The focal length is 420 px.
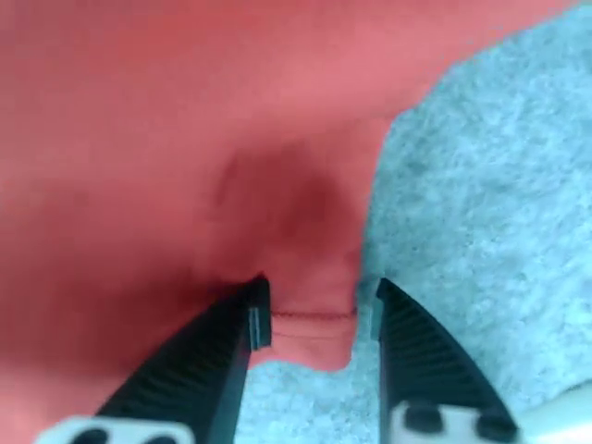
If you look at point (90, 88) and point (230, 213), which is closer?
point (90, 88)

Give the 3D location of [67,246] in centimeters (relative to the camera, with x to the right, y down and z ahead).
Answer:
(-5.5, 0.6, 10.2)

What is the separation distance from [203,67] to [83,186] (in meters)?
0.039

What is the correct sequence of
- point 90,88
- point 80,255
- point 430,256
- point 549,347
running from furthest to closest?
point 549,347
point 430,256
point 80,255
point 90,88

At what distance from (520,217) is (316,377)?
0.274 ft

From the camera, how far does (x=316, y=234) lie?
0.364ft

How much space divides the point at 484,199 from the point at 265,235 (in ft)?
0.202

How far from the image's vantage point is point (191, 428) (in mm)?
78

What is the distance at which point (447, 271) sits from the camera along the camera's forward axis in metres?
0.129

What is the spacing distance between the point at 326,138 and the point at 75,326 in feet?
0.275

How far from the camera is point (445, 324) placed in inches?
5.53

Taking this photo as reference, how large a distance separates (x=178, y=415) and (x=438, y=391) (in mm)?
51

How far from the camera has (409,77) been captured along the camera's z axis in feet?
0.301

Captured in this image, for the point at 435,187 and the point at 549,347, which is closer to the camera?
the point at 435,187

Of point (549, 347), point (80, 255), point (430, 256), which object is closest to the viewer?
point (80, 255)

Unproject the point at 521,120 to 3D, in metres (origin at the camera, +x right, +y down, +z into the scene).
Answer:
(0.058, -0.026, 0.106)

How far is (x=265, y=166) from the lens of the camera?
0.329ft

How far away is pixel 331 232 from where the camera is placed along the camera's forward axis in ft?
0.362

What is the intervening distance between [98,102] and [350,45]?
0.172ft

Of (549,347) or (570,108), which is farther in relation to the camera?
(549,347)

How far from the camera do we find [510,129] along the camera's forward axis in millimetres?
107

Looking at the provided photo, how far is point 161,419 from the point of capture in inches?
3.15

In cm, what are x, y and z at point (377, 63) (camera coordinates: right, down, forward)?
(1.7, -3.3, 8.8)
